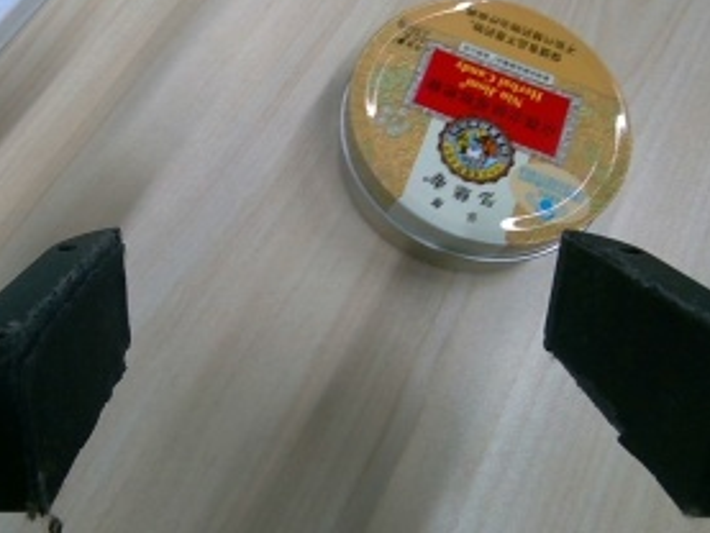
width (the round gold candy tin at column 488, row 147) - 7.0 centimetres
